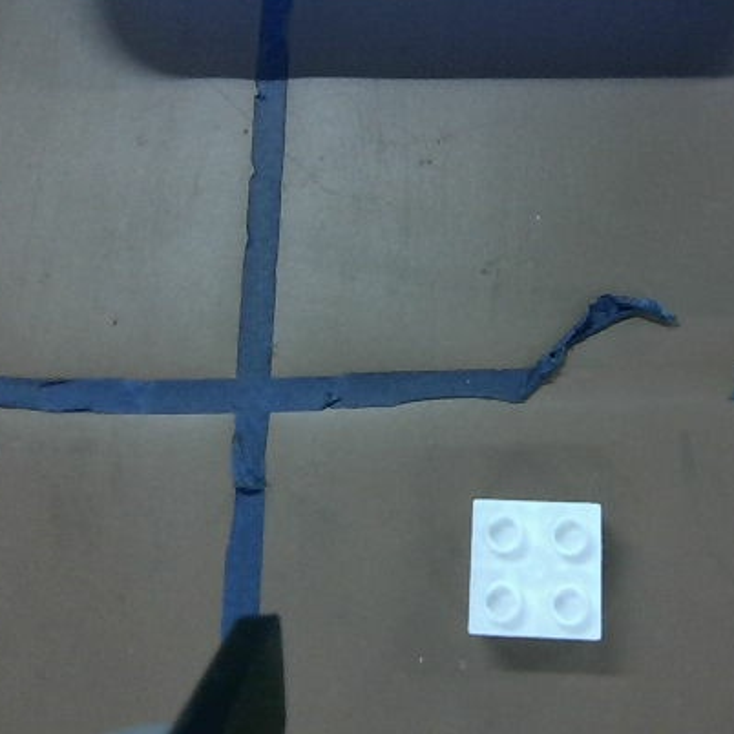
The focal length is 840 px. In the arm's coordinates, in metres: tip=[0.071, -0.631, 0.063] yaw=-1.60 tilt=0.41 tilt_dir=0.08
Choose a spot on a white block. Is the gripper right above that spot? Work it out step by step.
White block: pixel (535, 554)
Spot straight below the gripper: (534, 629)
Error right in the picture ≈ 0.000 m
Error up in the picture ≈ 0.018 m
Picture right, in the arm's axes = (cos(yaw), sin(yaw)) = (cos(-1.60), sin(-1.60)) = (-0.029, -1.000)
Picture up, in the arm's axes = (-sin(yaw), cos(yaw)) = (1.000, -0.029)
Move = error right × picture right + error up × picture up = 0.000 × (-0.029, -1.000) + 0.018 × (1.000, -0.029) = (0.018, -0.001) m
Target = tip + move = (0.071, -0.631) + (0.018, -0.001) = (0.089, -0.632) m
Length of the move = √(0.018² + (-0.001)²) = 0.018 m
Lined up (within 0.02 m)? 0.018 < 0.02, so yes
